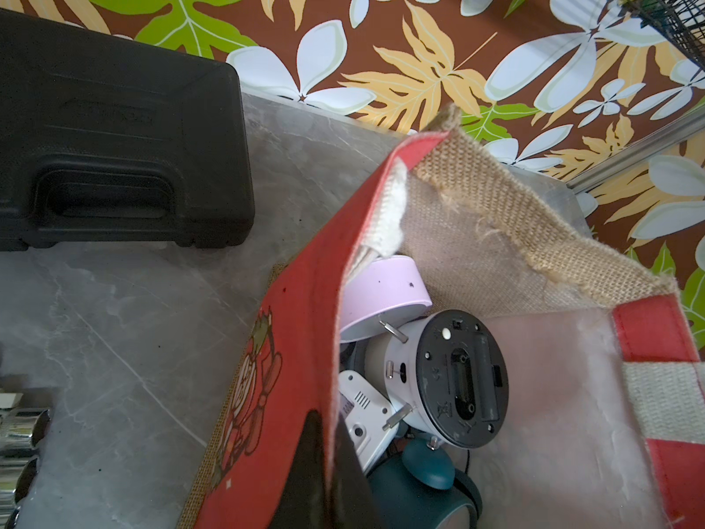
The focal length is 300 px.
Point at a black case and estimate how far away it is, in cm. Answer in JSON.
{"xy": [76, 137], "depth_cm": 23.5}
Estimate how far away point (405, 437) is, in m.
0.224
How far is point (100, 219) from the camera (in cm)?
24.7
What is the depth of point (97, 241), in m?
0.275
